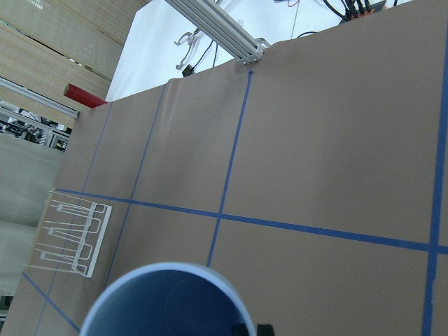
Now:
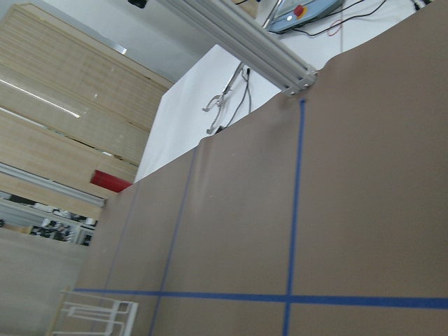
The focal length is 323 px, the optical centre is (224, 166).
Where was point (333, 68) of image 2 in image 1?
[276, 51]
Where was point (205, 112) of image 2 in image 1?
[176, 45]
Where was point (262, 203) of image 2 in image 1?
[211, 147]
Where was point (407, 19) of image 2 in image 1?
[332, 29]
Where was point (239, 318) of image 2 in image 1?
[185, 223]
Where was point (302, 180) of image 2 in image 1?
[239, 136]
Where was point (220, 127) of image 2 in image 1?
[189, 66]
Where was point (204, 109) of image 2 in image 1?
[176, 43]
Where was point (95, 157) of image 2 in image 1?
[66, 65]
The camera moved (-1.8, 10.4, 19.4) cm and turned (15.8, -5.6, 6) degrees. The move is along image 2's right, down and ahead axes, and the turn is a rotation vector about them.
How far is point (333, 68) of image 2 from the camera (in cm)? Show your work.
In image 1: (276, 51)
Lens distortion: small
With the camera's turn undone = (276, 51) rotated by (-15.8, 5.6, -6) degrees = (298, 137)
Disparity in y = 137 - 68 = 69 px
Pixels from centre = 137 - 166 = -29 px
Depth = (focal length × move down - pixels from centre × move ahead) / disparity = (323 × 10.4 - (-29) × 19.4) / 69 = (3359.2 - (-562.6)) / 69 = 3921.8 / 69 = 56.8 cm
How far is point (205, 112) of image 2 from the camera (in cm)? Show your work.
In image 1: (176, 45)
Lens distortion: small
With the camera's turn undone = (176, 45) rotated by (-15.8, 5.6, -6) degrees = (203, 143)
Disparity in y = 143 - 112 = 31 px
Pixels from centre = 143 - 166 = -23 px
Depth = (focal length × move down - pixels from centre × move ahead) / disparity = (323 × 10.4 - (-23) × 19.4) / 31 = (3359.2 - (-446.2)) / 31 = 3805.4 / 31 = 122.8 cm
